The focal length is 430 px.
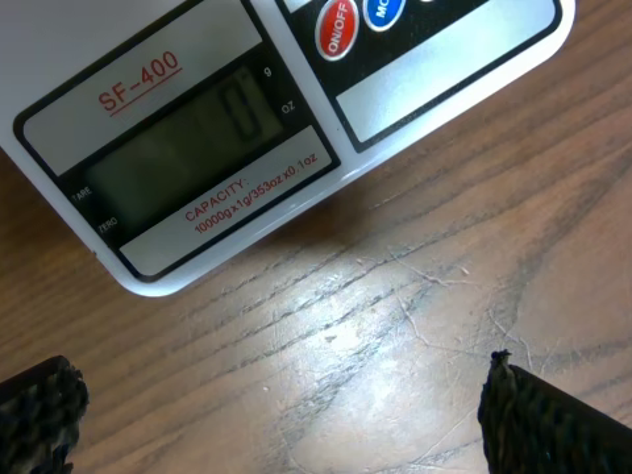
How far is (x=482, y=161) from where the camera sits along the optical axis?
146mm

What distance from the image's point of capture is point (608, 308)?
0.545 ft

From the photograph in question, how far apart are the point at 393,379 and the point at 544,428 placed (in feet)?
0.271

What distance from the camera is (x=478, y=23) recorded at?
0.118 m

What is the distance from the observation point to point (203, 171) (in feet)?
0.382

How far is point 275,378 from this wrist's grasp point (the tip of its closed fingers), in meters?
0.062

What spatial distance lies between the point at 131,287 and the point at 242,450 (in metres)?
0.080

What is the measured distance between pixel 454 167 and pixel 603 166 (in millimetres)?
53

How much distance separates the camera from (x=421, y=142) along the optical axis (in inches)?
5.57

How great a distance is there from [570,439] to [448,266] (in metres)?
0.082

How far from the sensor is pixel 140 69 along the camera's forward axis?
4.12 inches

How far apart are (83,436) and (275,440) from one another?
7.0cm

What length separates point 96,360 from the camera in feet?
0.469

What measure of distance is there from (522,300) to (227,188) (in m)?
0.114

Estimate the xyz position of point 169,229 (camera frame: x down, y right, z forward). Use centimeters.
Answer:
(-0.2, -4.2, 11.9)

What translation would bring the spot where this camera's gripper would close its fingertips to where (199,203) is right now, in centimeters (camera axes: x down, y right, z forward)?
(-4.3, -2.5, 2.4)

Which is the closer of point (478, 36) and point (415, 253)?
point (478, 36)

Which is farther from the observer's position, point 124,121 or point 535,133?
point 535,133

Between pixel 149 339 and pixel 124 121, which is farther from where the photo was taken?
pixel 149 339

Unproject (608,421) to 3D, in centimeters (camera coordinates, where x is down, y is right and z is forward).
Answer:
(3.0, 4.7, 7.2)

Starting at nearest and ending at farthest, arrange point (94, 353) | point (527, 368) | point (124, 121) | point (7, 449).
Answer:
1. point (7, 449)
2. point (124, 121)
3. point (94, 353)
4. point (527, 368)

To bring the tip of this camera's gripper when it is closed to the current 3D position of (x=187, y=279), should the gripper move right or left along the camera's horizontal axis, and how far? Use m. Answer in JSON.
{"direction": "left", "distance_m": 0.031}

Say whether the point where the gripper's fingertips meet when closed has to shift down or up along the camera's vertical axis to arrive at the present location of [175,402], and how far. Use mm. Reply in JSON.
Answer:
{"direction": "down", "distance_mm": 26}

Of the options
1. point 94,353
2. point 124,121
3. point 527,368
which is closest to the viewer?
point 124,121

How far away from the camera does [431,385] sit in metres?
0.164

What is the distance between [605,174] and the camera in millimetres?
153

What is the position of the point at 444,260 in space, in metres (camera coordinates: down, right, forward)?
(0.008, 0.044, 0.152)
